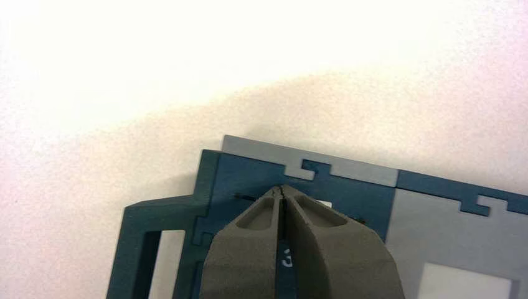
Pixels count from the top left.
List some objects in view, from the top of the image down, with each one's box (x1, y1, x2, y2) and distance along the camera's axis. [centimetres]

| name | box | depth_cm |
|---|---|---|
| gray plastic board | [222, 135, 398, 187] | 15.0 |
| dark blue plastic board | [107, 150, 528, 299] | 15.0 |
| gray plastic board | [386, 189, 528, 299] | 14.8 |

